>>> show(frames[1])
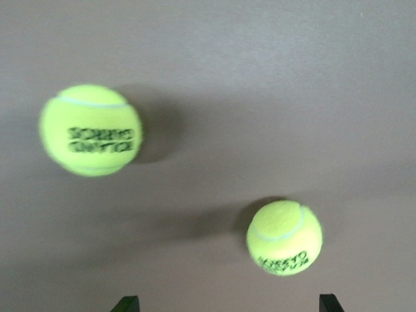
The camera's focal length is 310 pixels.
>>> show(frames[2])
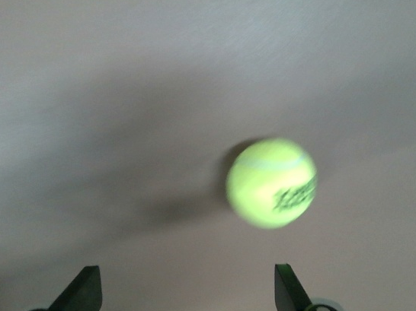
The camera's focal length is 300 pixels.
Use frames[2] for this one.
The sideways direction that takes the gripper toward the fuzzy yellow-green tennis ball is right.
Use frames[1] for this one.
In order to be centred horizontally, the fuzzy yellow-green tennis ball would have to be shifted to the right.
